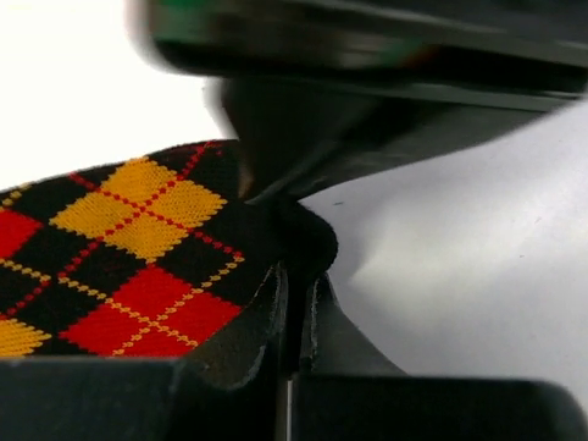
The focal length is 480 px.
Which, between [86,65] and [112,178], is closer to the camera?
[112,178]

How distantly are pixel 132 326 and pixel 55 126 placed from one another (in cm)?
8.8

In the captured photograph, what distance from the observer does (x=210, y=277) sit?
0.152 metres

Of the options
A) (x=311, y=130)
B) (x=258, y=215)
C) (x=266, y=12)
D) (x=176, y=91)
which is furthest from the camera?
(x=176, y=91)

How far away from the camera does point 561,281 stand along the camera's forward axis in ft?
0.481

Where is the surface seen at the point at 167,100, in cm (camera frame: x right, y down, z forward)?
(-4.8, -4.5, 18.4)

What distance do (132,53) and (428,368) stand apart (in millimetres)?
160

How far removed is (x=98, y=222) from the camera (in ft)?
0.525

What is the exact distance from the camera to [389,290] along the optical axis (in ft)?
0.504

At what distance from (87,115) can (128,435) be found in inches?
6.98

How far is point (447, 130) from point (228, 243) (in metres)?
0.093

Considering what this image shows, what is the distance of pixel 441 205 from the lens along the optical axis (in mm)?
159

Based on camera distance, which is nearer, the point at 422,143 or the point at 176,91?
the point at 422,143

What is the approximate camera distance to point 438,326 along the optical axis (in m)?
0.148

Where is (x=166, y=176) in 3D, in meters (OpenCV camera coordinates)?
(-0.041, -0.014, 0.158)

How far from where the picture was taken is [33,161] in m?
0.184

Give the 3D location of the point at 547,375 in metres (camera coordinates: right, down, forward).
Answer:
(0.077, 0.047, 0.140)

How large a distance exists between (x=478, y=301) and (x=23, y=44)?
201mm

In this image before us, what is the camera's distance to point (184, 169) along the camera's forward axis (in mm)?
157

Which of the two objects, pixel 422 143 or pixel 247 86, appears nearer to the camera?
pixel 247 86

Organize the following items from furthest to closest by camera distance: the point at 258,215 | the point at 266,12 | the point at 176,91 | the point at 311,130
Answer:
the point at 176,91, the point at 258,215, the point at 311,130, the point at 266,12

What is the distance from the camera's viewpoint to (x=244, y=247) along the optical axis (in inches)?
5.96

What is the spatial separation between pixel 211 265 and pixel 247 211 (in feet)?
0.066
